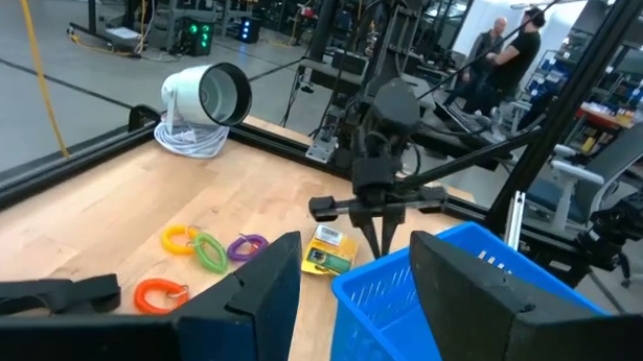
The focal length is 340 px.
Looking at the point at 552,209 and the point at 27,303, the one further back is the point at 552,209.
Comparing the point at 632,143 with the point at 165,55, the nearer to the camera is the point at 632,143.
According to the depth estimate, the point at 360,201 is 43.9 cm from the camera.
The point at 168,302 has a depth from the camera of 35.8 cm.
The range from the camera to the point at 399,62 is 53.3 cm.
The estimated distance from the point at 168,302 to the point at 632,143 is 232.7 cm.
